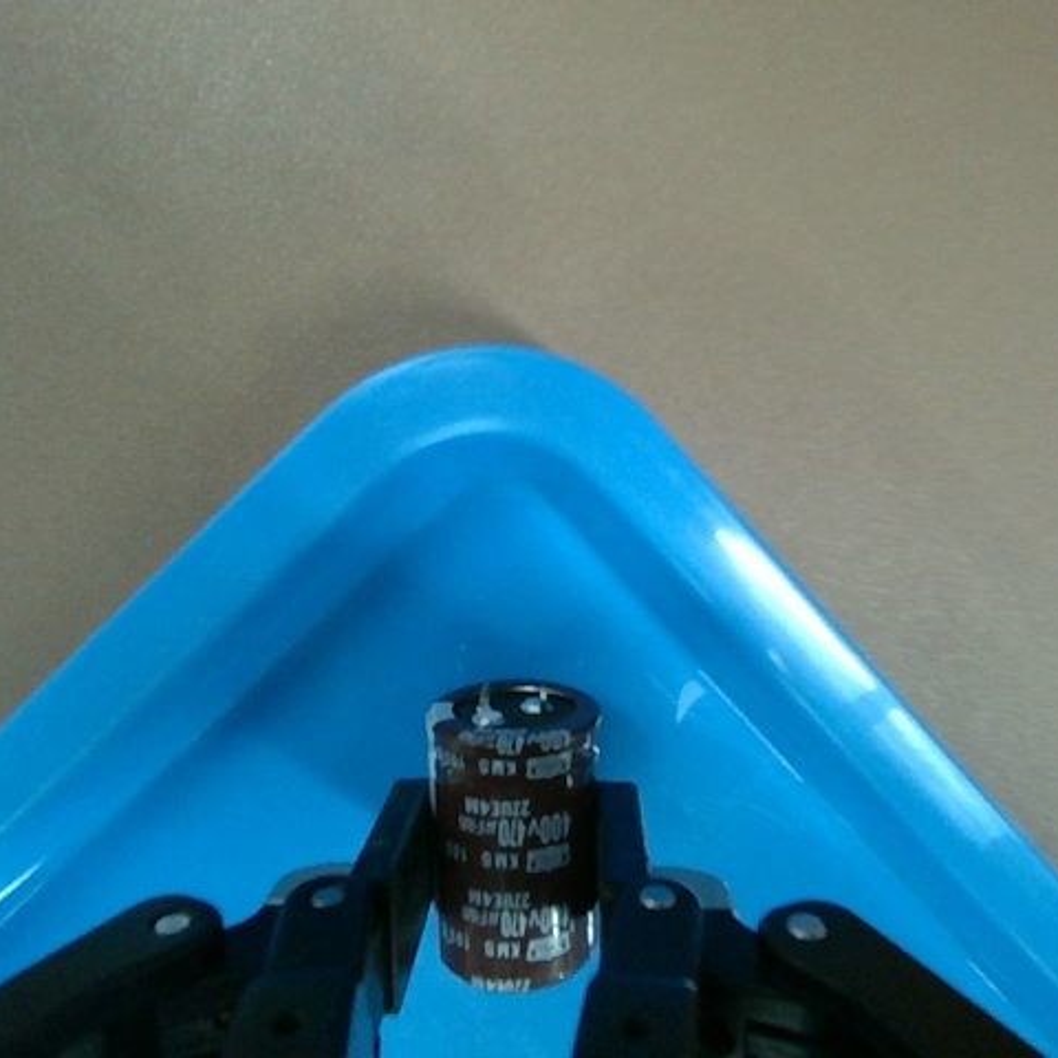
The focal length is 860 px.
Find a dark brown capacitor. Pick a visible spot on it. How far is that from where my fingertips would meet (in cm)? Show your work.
Where the fingertips would meet: at (513, 861), depth ≈ 16.4 cm
Dark brown capacitor: at (512, 827), depth ≈ 14.0 cm
Ahead = object depth − fingertip depth = 14.0 − 16.4 = -2.4 cm
Right of the fingertips ≈ 0.1 cm
Down from the fingertips ≈ -1.5 cm
Distance = √(ahead² + right² + down²) = √((-2.4)² + 0.1² + (-1.5)²) = 2.8 cm
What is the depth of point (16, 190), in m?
0.15
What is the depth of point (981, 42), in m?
0.15
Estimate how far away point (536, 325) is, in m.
0.16
